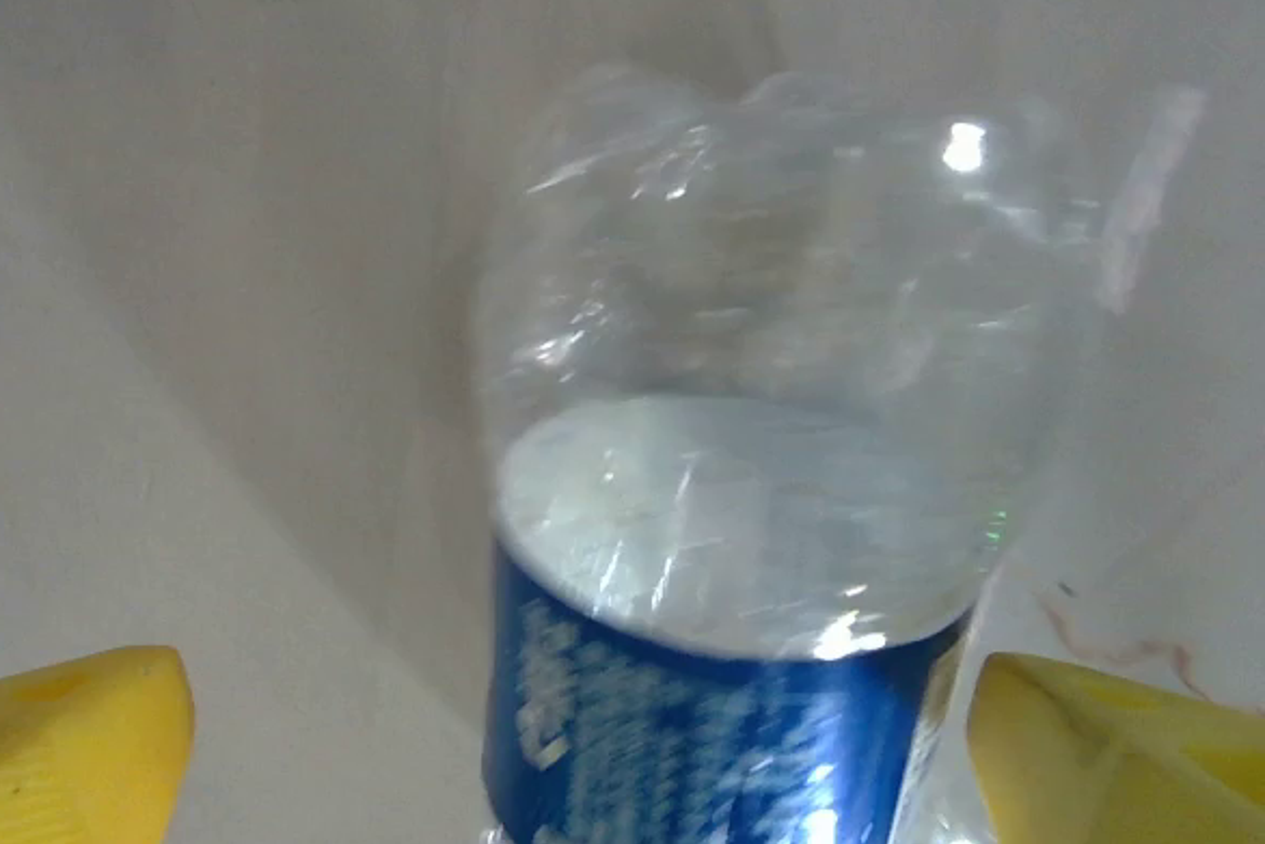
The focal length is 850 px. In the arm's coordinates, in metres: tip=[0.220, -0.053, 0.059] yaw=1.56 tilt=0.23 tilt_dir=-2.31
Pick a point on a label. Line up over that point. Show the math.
Label: at (663, 778)
Where the gripper would land: (629, 513)
Gap right in the picture ~ 0.009 m
Gap up in the picture ~ -0.006 m
Picture right, in the arm's axes = (cos(yaw), sin(yaw)) = (cos(1.56), sin(1.56)) = (0.011, 1.000)
Picture up, in the arm's axes = (-sin(yaw), cos(yaw)) = (-1.000, 0.011)
Move = gap right * picture right + gap up * picture up = 0.009 * (0.011, 1.000) + (-0.006) * (-1.000, 0.011) = (0.006, 0.009) m
New position = tip + move = (0.220, -0.053) + (0.006, 0.009) = (0.226, -0.044) m
Length of the move = sqrt(0.006**2 + 0.009**2) = 0.011 m
Lined up already (within 0.02 m)? 0.011 < 0.02, so yes
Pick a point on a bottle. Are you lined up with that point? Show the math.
Bottle: at (782, 316)
Where the gripper would land: (629, 513)
Gap right in the picture ~ 0.021 m
Gap up in the picture ~ 0.033 m
Picture right, in the arm's axes = (cos(yaw), sin(yaw)) = (cos(1.56), sin(1.56)) = (0.011, 1.000)
Picture up, in the arm's axes = (-sin(yaw), cos(yaw)) = (-1.000, 0.011)
Move = gap right * picture right + gap up * picture up = 0.021 * (0.011, 1.000) + 0.033 * (-1.000, 0.011) = (-0.033, 0.021) m
New position = tip + move = (0.220, -0.053) + (-0.033, 0.021) = (0.187, -0.032) m
Length of the move = sqrt((-0.033)**2 + 0.021**2) = 0.039 m
Lined up (within 0.02 m)? 0.039 >= 0.02, so no
